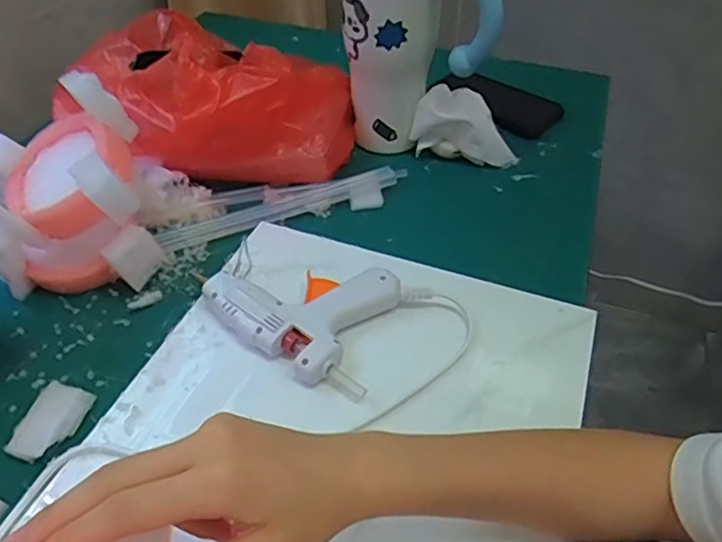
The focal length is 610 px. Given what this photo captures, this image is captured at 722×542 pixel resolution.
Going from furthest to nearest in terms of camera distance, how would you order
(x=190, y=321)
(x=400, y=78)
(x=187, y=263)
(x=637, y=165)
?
(x=637, y=165), (x=400, y=78), (x=187, y=263), (x=190, y=321)

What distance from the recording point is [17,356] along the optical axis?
453 millimetres

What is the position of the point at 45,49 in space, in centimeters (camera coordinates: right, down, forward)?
(-40.1, -28.2, 79.8)

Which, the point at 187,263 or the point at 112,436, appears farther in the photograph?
the point at 187,263

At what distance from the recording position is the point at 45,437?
1.289 ft

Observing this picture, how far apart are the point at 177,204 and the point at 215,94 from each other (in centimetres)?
10.8

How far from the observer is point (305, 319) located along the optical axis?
435 mm

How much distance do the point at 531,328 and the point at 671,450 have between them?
137 millimetres

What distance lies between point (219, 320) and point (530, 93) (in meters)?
0.485

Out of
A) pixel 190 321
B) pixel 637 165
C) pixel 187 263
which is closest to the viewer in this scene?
pixel 190 321

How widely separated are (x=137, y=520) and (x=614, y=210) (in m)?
1.366

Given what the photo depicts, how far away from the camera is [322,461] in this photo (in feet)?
0.862

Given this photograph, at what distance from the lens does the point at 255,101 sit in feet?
1.732

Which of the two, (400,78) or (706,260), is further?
(706,260)

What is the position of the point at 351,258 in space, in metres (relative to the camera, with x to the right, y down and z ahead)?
(-0.007, -0.010, 0.508)

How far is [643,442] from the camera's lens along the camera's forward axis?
36.2 centimetres

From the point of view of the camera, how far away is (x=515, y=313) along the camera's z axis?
0.469 metres

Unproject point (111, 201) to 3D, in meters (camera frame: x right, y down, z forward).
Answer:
(-0.172, -0.048, 0.427)

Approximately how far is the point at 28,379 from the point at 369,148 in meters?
0.387

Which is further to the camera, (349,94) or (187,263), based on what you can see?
(349,94)

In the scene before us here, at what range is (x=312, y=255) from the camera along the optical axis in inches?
20.38

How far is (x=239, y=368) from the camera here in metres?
0.438

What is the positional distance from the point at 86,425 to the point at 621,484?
334mm
